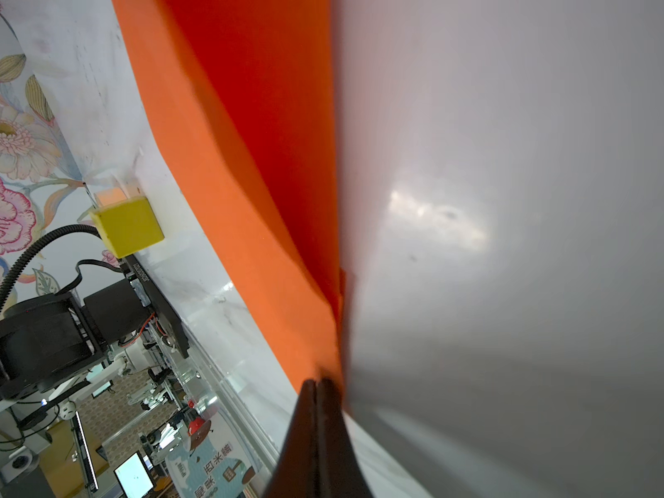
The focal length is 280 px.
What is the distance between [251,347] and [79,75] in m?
0.203

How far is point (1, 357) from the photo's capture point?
0.825 ft

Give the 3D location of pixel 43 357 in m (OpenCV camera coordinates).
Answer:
(-0.291, 0.102, 0.267)

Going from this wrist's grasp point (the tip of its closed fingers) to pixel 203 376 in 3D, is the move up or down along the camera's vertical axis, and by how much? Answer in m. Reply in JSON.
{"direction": "down", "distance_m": 0.085}

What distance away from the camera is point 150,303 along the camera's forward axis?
336mm

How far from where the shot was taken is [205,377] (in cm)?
30.3

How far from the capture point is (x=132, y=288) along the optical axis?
1.120 ft

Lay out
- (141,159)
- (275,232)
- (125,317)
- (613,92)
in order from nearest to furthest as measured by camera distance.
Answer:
(613,92), (275,232), (141,159), (125,317)

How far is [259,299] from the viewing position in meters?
0.100

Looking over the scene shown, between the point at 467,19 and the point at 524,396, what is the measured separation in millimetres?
52

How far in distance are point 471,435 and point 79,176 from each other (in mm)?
683

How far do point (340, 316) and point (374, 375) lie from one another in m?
0.018

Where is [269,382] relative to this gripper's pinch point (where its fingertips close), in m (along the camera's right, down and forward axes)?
(-0.026, 0.018, 0.049)

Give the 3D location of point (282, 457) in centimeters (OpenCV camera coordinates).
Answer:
(-1.1, 4.4, 6.4)

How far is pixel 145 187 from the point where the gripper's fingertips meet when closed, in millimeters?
155

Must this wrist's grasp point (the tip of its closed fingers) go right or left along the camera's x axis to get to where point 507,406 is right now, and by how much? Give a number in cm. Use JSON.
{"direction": "right", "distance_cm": 3.7}

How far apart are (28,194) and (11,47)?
213 millimetres

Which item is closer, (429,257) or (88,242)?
(429,257)

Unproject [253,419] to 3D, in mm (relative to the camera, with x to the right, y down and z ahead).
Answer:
(-62, 124, 220)

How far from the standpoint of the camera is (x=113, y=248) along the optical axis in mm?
165

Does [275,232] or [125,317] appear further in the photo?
[125,317]

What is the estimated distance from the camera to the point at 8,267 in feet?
1.536

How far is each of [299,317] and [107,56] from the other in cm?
14.5

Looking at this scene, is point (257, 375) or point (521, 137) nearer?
point (521, 137)

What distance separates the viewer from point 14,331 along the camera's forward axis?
10.24 inches

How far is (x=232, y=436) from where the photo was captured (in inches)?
11.06

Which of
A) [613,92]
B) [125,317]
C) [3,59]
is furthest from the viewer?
[3,59]
